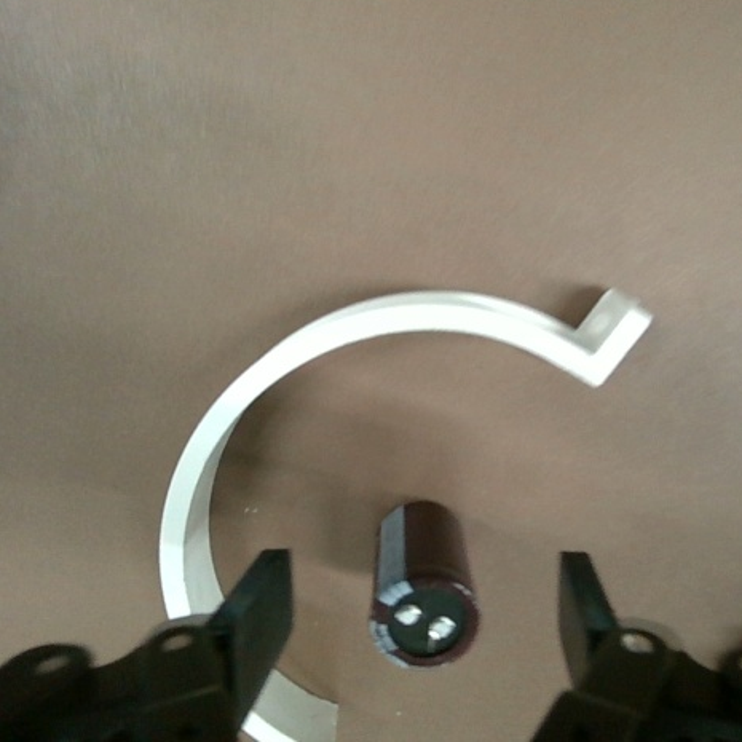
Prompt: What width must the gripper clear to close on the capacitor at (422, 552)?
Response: roughly 2.6 cm

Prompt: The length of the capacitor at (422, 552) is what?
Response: roughly 5.1 cm

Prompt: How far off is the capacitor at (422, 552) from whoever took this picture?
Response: roughly 17.5 cm

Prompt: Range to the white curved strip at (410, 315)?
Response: roughly 17.1 cm

